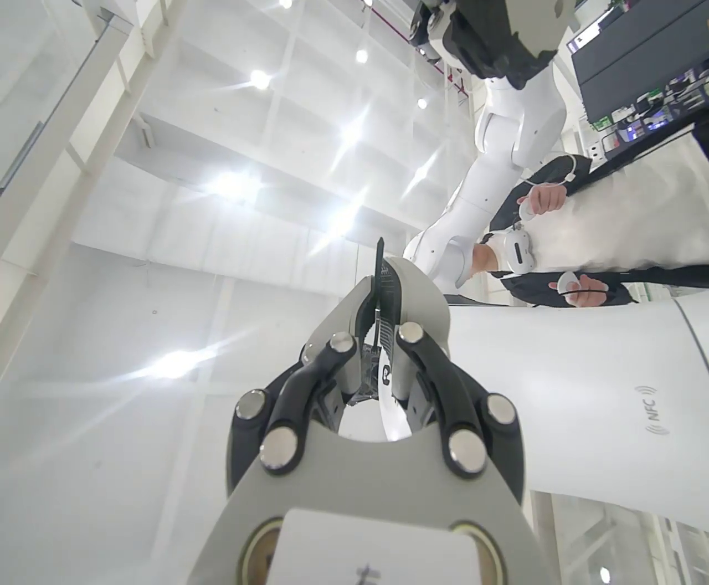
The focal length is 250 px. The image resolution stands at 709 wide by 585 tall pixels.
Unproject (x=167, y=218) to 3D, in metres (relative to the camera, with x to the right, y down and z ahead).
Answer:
(-3.472, -0.912, 4.098)

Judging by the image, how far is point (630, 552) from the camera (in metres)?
3.20

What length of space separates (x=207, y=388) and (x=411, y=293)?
194.66 inches

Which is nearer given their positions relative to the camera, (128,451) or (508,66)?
(508,66)

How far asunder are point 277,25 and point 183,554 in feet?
27.32

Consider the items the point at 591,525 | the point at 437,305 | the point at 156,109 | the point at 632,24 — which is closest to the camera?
the point at 437,305

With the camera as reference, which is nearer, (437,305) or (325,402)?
(325,402)

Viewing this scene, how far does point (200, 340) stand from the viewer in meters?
3.99

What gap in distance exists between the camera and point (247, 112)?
4562mm

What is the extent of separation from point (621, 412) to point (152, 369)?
5049 mm

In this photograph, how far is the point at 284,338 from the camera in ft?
14.81

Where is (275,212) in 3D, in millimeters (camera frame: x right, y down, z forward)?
(-1985, -1206, 4867)

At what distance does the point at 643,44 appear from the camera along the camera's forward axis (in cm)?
284.0

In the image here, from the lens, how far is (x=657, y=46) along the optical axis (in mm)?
2692

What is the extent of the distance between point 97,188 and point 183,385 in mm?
3285

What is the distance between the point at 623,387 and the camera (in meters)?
0.23

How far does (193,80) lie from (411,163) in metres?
4.30

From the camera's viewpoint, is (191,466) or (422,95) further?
(422,95)

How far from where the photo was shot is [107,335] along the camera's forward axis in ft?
11.42

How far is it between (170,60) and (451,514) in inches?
255.44

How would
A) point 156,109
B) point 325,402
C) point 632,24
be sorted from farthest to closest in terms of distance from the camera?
point 156,109 > point 632,24 > point 325,402

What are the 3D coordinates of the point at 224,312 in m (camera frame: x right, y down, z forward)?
(-2.583, 0.669, 4.179)

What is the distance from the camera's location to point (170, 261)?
4.06 meters
